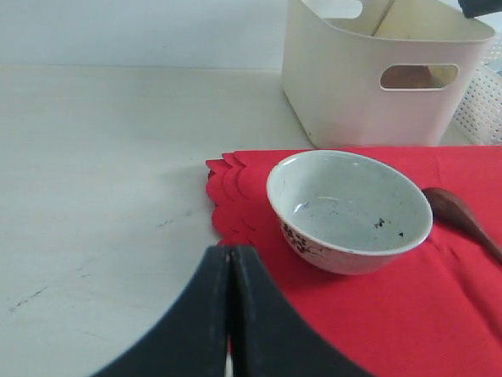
* **the pale bowl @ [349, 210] lateral offset from the fingertips (millimetres; count right as positive):** +112
* **fingertip-to-red cloth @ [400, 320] distance (millimetres):** 235
* **the cream bin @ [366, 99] side relative to gripper (left/right):** right
* **sideways alignment to the dark wooden spoon (millimetres; count right as positive):** +205
* **the cream bin depth along approach from the jaw tips (millimetres):** 313
* **TCP to the pale bowl along tool axis (millimetres):** 255
